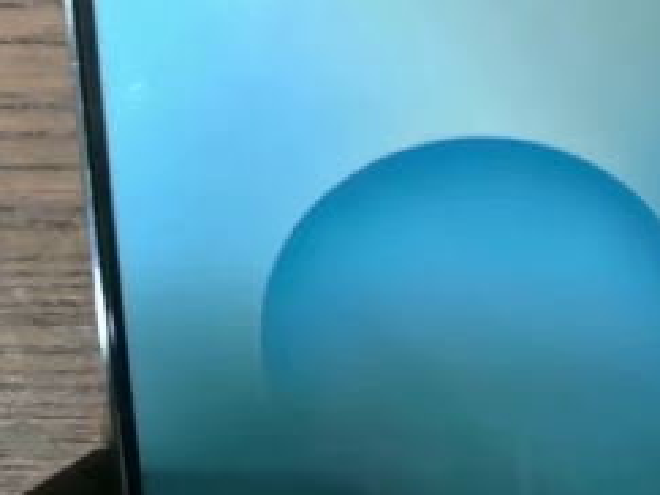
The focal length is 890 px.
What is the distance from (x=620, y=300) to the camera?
77 millimetres

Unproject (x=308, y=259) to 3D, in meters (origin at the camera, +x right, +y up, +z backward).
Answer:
(-0.002, -0.001, -0.078)

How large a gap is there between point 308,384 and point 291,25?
0.033m

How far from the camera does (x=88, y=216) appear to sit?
0.089 meters

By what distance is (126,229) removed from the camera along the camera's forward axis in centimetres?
8.0

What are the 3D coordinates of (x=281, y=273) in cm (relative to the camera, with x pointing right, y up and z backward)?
(-0.4, -0.2, -7.9)

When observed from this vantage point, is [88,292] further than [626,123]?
Yes

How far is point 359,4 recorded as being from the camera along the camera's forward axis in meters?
0.069

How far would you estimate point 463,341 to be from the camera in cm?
8.0

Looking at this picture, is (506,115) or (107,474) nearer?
(506,115)

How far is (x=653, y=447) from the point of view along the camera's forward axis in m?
0.083

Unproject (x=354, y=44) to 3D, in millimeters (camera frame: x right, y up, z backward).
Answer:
(2, 16, -71)

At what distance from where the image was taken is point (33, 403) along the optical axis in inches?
3.91

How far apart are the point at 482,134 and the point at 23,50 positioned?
43 mm

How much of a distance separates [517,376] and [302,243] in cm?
2.3

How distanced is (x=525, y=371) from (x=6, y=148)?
0.053 m

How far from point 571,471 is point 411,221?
3.0cm

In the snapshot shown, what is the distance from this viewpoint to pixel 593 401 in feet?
0.265

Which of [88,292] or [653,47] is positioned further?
[88,292]

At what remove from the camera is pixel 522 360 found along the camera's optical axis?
0.080 m
